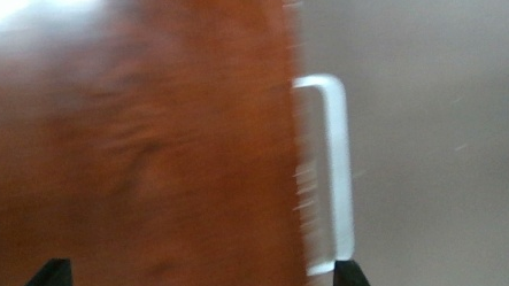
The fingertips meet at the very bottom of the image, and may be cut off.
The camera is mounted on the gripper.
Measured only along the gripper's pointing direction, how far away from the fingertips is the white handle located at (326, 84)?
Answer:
33.9 cm
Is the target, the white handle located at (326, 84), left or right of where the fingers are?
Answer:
Right
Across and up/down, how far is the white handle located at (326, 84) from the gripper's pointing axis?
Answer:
Right: 11.8 cm; up: 6.7 cm
